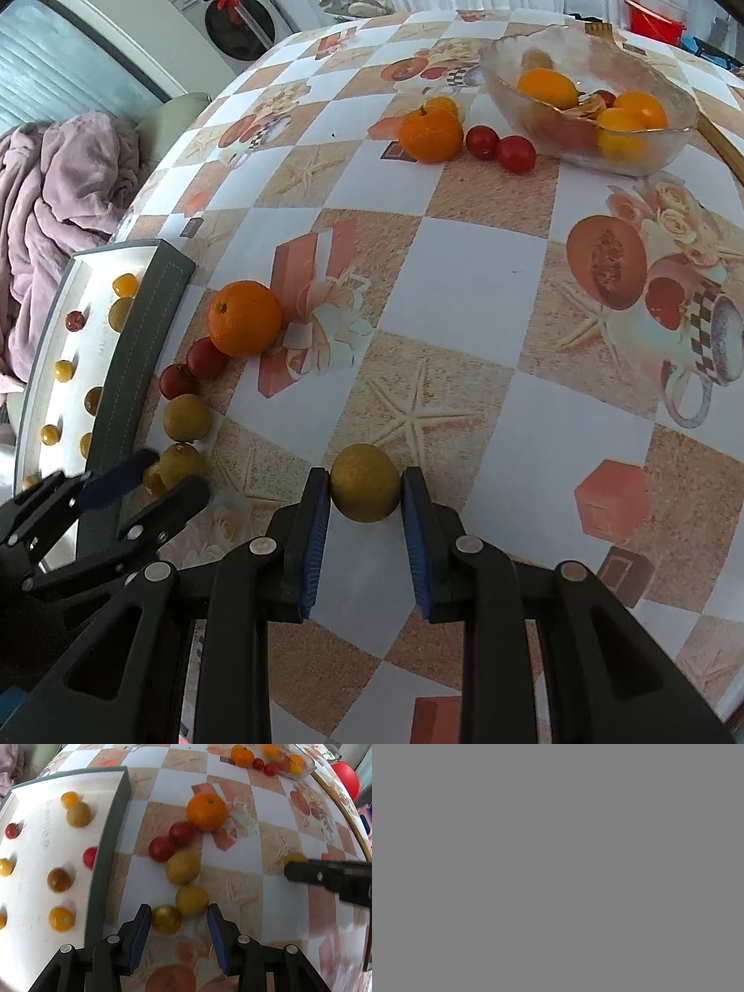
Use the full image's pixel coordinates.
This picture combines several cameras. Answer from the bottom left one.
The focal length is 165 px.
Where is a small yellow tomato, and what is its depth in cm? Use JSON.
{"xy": [166, 919], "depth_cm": 11.4}
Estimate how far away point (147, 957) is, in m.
0.117
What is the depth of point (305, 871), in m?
0.106
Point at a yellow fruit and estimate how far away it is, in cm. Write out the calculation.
Position in the image: (192, 899)
Edge pixels: (176, 906), (207, 895)
Apparent size = √((207 - 176)² + (906 - 895)²) = 33 px
Real size ≈ 2.5 cm
Depth = focal length · real size / apparent size = 165 · 2.5 / 33 = 12.5 cm
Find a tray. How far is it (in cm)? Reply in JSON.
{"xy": [109, 832], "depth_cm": 12.5}
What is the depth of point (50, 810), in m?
0.152
